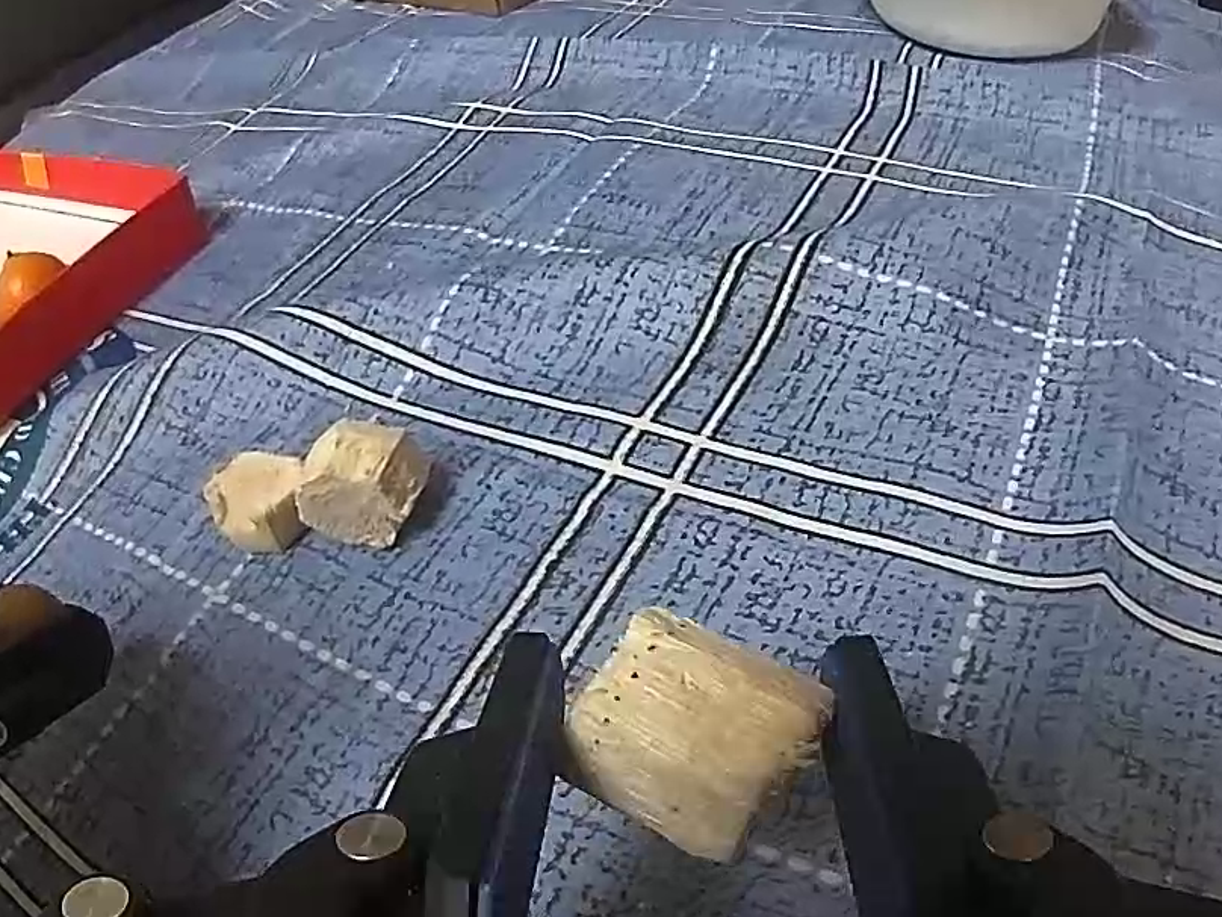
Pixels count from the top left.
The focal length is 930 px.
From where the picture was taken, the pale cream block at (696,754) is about 10.1 centimeters away.
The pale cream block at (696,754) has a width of 2.7 centimeters.
